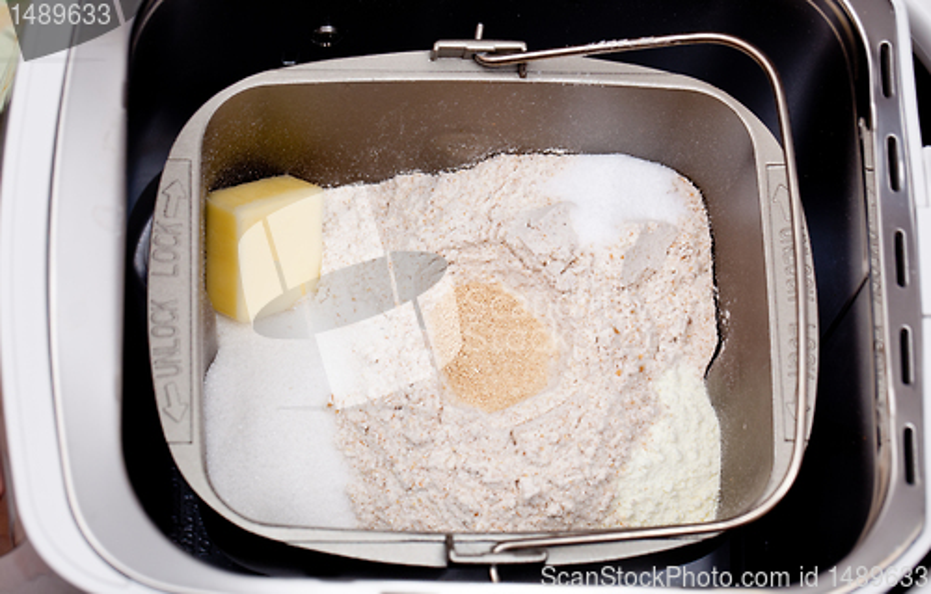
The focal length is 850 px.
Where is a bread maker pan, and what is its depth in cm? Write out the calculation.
Location: (501, 120)
Opposite edges: (161, 187), (814, 310)
Apparent size = √((814 - 161)² + (310 - 187)²) = 664 px
True size ≈ 19.7 cm
Depth = focal length × true size / apparent size = 850 × 19.7 / 664 = 25.2 cm
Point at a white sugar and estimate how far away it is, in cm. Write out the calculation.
Location: (272, 431)
Opposite edges: (237, 323), (306, 526)
Apparent size = √((306 - 237)² + (526 - 323)²) = 214 px
True size ≈ 6.1 cm
Depth = focal length × true size / apparent size = 850 × 6.1 / 214 = 24.2 cm
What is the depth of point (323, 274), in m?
0.265
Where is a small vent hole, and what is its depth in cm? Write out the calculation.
Location: (905, 356)
Opposite edges: (905, 326), (907, 384)
Apparent size = √((907 - 905)² + (384 - 326)²) = 58 px
True size ≈ 1.4 cm
Depth = focal length × true size / apparent size = 850 × 1.4 / 58 = 20.5 cm
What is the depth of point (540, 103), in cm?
25.9
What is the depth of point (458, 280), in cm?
26.6
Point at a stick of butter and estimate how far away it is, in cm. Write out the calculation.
Location: (263, 244)
Opposite edges: (233, 317), (289, 175)
Apparent size = √((289 - 233)² + (317 - 175)²) = 153 px
True size ≈ 4.6 cm
Depth = focal length × true size / apparent size = 850 × 4.6 / 153 = 25.6 cm
